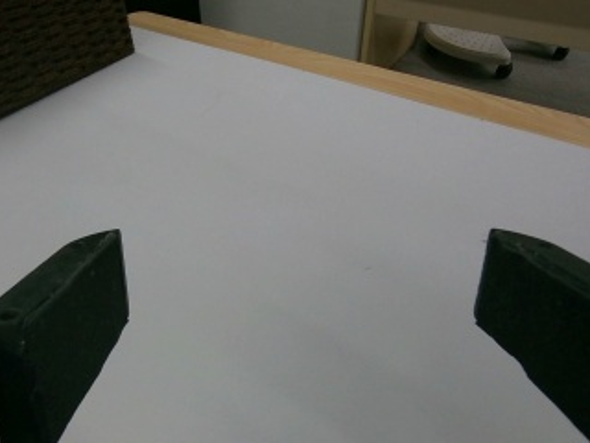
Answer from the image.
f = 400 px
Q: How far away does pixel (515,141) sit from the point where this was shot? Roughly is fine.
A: 37 cm
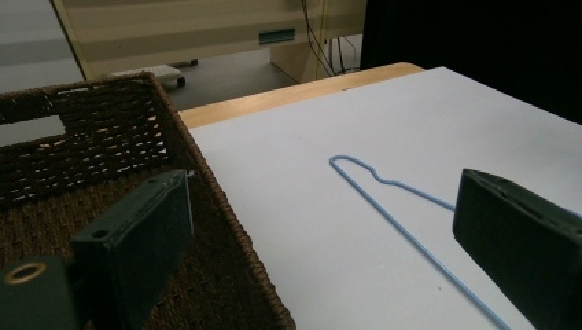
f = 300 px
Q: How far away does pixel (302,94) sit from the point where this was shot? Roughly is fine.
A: 58 cm
